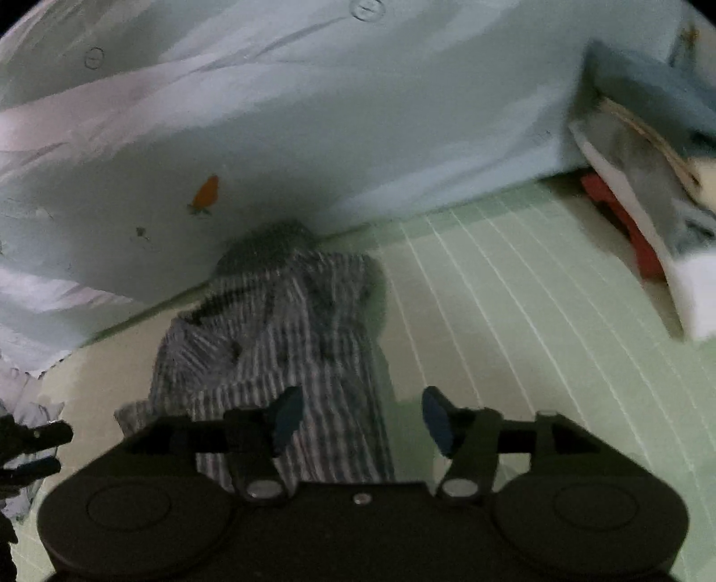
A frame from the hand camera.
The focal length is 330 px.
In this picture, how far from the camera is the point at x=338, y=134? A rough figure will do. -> 0.32 m
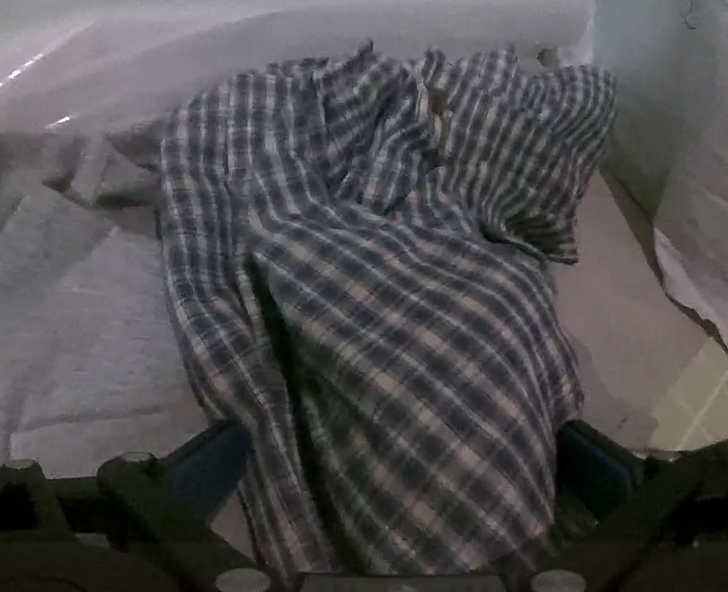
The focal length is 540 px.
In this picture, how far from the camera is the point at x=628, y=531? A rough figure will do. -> 0.07 m
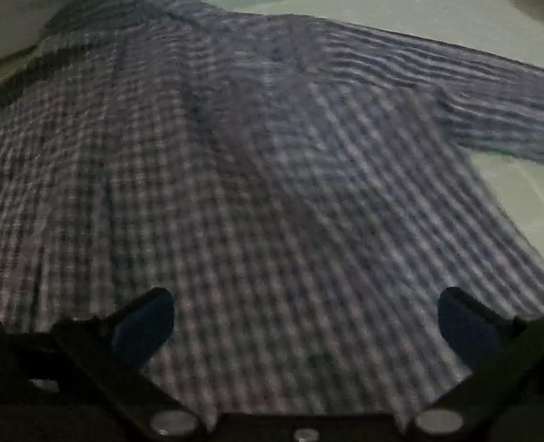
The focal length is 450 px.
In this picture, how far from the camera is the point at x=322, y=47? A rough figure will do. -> 0.32 m
